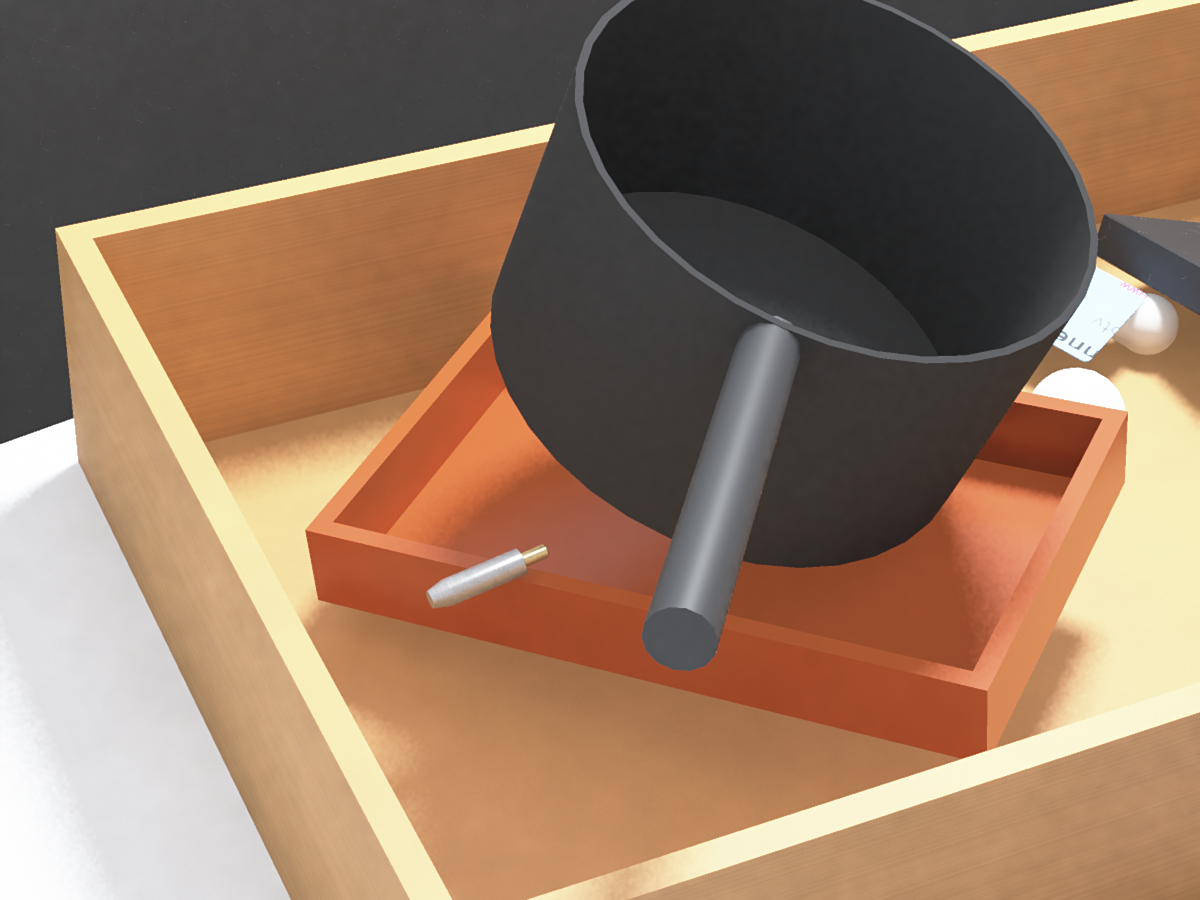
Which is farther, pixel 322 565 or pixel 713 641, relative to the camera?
pixel 322 565

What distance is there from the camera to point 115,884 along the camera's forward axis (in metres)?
0.953

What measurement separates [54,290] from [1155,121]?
57.3 centimetres

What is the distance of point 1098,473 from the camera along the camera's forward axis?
3.325 ft

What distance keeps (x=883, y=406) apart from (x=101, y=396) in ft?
1.074

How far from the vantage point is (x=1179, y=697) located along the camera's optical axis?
2.896ft

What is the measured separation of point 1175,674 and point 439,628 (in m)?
0.294

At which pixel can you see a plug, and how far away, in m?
(484,576), 0.978 m

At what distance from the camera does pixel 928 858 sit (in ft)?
2.825

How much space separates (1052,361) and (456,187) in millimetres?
293

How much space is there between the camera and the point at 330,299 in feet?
3.684

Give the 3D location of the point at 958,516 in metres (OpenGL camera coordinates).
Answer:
(0.141, -0.026, -1.048)

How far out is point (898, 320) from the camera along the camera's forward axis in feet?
3.530

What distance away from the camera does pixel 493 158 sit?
1115 mm

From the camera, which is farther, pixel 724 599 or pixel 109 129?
pixel 109 129

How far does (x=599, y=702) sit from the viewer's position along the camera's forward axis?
40.63 inches

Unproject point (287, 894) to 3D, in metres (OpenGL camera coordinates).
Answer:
(-0.112, -0.159, -0.954)

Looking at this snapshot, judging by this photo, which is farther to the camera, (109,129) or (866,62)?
(109,129)
